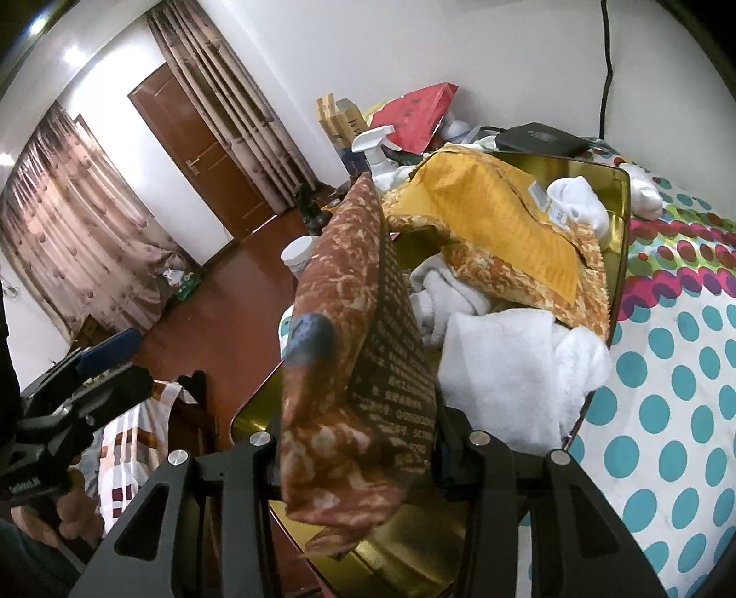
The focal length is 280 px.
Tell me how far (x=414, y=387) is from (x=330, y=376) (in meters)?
0.031

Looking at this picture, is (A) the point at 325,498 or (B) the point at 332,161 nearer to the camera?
(A) the point at 325,498

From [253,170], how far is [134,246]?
151.3 centimetres

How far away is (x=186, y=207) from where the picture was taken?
7.752 ft

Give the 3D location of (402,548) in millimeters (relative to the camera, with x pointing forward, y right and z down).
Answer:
(113, 19, 130)

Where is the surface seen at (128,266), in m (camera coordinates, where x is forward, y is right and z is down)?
(2.134, -2.507, -0.456)

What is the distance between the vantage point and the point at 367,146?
0.457m

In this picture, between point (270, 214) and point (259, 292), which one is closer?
point (259, 292)

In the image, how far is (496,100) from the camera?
1.250 feet

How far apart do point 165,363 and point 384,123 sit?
2.255 m

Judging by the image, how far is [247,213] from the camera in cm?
253.7

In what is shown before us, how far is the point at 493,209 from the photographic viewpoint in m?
0.139

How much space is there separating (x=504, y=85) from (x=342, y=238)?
51.6 cm

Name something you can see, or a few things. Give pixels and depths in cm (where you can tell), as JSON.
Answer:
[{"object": "yellow snack packet", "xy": [506, 229], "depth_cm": 13.8}, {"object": "tin", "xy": [622, 229]}]

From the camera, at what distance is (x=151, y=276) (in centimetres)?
236.1

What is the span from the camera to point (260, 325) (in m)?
1.480

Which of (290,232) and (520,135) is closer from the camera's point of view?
(520,135)

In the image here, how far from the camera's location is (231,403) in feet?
3.902
